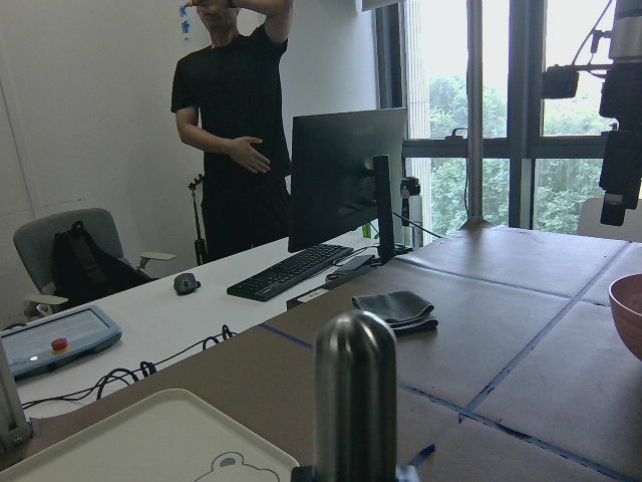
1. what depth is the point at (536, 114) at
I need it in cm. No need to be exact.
That's 242 centimeters.
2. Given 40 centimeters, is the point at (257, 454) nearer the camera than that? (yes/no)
No.
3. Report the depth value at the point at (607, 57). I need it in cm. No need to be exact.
Estimated at 48 centimeters.
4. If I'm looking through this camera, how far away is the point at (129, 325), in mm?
It's about 1118 millimeters away.
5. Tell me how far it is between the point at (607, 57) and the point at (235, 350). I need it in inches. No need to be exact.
It comes to 25 inches.
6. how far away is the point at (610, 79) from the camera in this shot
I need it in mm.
The camera is 469 millimeters from the point at (610, 79).
